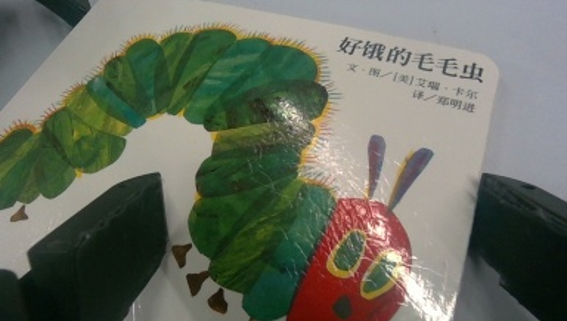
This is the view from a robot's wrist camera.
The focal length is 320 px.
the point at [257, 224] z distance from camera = 3.8 in
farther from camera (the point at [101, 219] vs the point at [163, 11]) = The point at [163, 11]
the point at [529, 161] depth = 4.0 in
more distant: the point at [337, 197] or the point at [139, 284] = The point at [337, 197]
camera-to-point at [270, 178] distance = 4.0 in
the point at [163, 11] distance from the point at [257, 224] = 4.4 in
